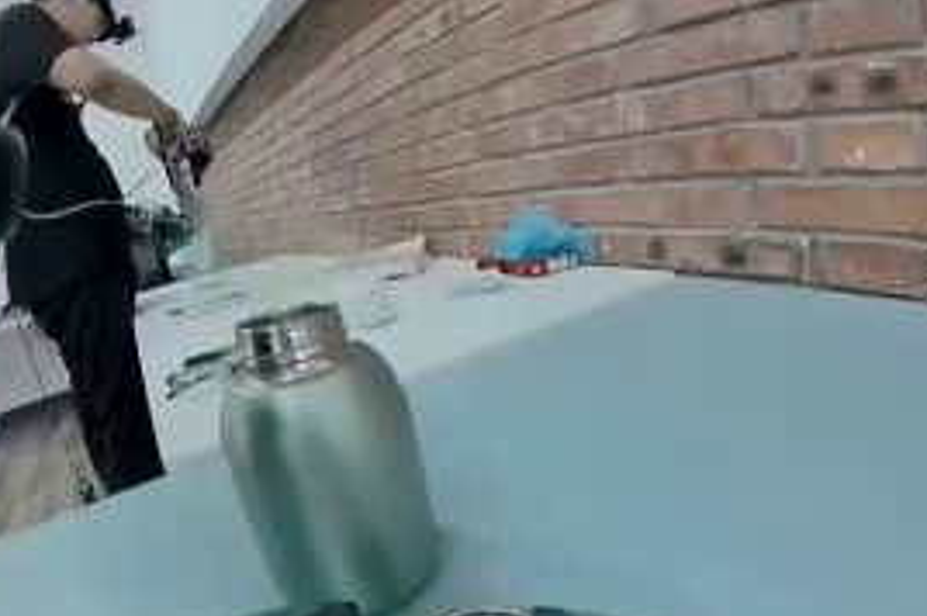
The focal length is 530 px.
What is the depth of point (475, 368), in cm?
41.1
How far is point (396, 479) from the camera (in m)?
0.190
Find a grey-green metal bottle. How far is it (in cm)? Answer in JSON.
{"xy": [319, 423], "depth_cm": 17.0}
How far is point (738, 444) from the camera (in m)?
0.261
